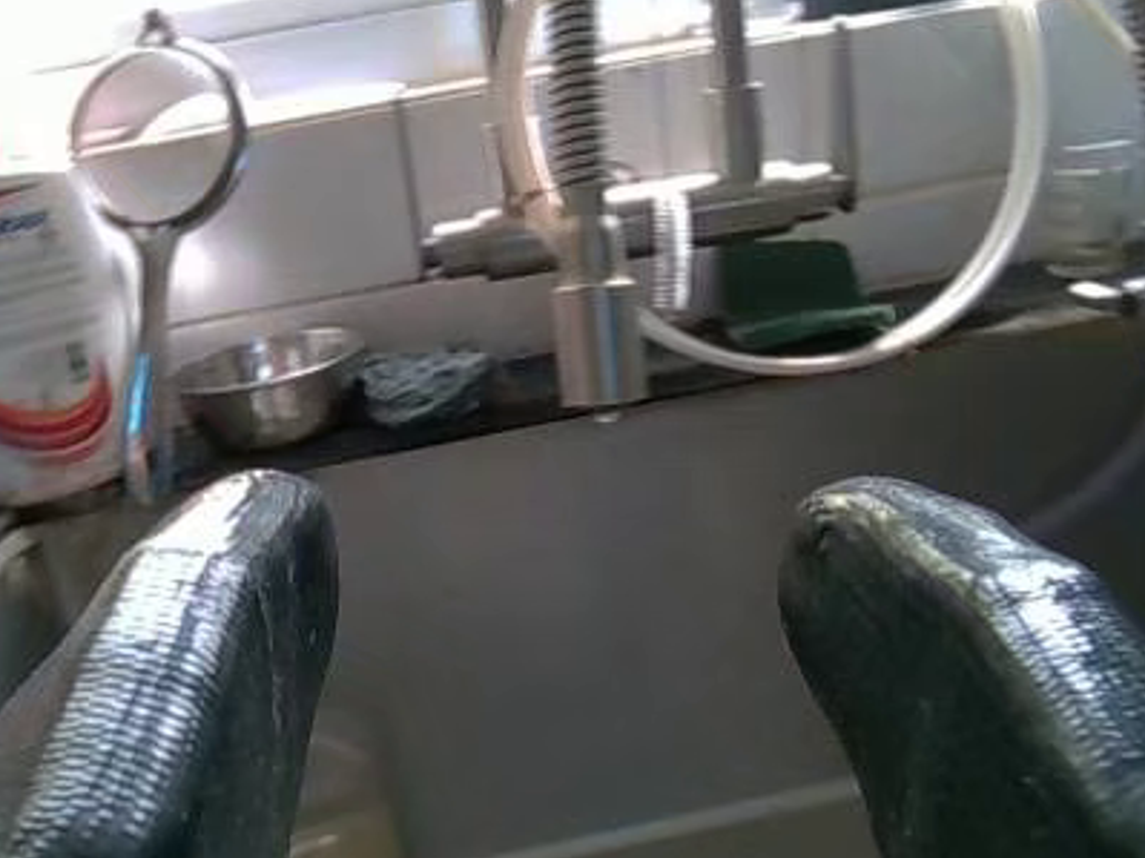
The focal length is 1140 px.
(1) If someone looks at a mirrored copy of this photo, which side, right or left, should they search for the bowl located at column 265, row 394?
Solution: right
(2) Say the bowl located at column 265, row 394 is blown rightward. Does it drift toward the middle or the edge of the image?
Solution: the middle
